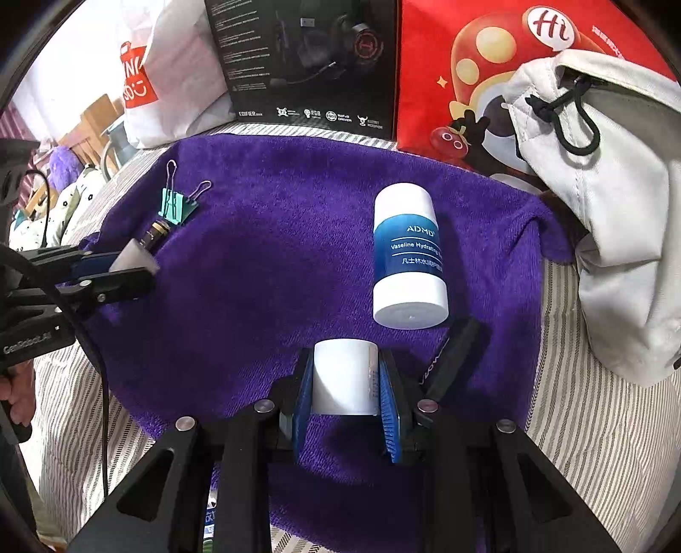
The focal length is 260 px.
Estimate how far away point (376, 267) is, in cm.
12.6
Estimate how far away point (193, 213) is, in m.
0.19
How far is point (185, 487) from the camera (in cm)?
4.2
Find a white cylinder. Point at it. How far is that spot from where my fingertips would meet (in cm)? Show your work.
Where the fingertips would meet: pixel (348, 361), depth ≈ 12.9 cm
White cylinder: pixel (410, 289), depth ≈ 10.7 cm
Ahead = object depth − fingertip depth = 10.7 − 12.9 = -2.2 cm
Right of the fingertips ≈ 2.6 cm
Down from the fingertips ≈ -3.7 cm
Straight-line distance = √(ahead² + right² + down²) = √((-2.2)² + 2.6² + (-3.7)²) = 5.0 cm
